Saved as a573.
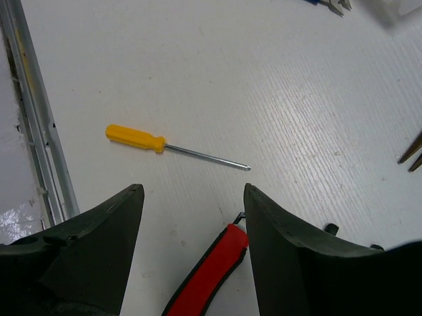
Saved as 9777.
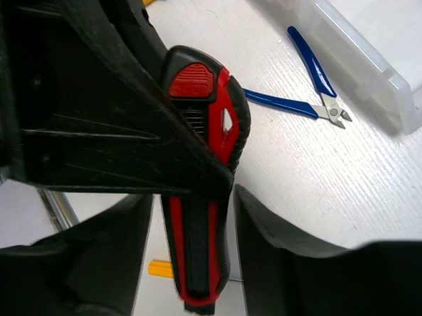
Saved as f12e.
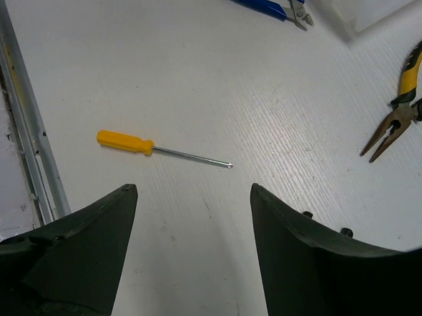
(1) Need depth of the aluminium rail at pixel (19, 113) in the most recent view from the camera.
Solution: 37.3 centimetres
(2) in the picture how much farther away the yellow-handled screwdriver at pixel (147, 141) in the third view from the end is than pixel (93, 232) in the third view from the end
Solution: 21.7 centimetres
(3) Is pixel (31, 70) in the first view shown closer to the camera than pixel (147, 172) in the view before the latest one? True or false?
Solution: False
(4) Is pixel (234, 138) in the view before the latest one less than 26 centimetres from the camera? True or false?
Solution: True
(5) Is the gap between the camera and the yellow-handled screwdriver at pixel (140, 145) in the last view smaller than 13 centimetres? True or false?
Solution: False
